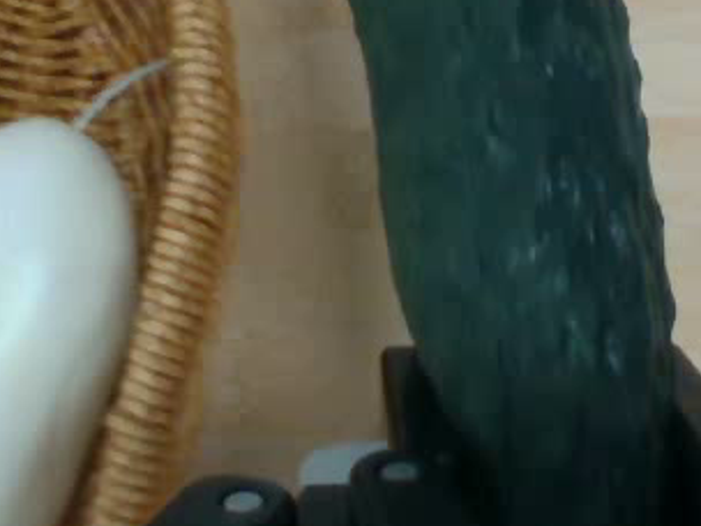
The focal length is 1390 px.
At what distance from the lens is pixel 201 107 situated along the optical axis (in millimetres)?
271

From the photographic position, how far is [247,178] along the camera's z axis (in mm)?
332

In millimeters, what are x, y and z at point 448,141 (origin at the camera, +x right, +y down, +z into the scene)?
(12, -14, 165)

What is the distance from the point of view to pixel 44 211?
11.42 inches

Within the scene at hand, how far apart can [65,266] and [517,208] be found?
0.15 metres

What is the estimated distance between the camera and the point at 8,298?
284 millimetres

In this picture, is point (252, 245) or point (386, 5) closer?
point (386, 5)

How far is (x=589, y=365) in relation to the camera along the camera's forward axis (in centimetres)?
16.0

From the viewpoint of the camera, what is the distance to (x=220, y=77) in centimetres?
27.5

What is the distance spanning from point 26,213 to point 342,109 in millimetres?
82

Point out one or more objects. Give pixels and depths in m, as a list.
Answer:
- cucumber (499,151): 0.163 m
- basket (185,107): 0.271 m

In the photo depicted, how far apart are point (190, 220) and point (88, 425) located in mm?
55

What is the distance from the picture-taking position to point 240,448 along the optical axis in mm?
321

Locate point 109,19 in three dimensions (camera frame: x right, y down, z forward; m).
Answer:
(-0.058, -0.059, 0.337)

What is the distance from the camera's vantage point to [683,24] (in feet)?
1.06

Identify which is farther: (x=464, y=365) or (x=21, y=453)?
(x=21, y=453)

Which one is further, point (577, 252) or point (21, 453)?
point (21, 453)

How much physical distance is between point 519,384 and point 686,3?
18.9cm
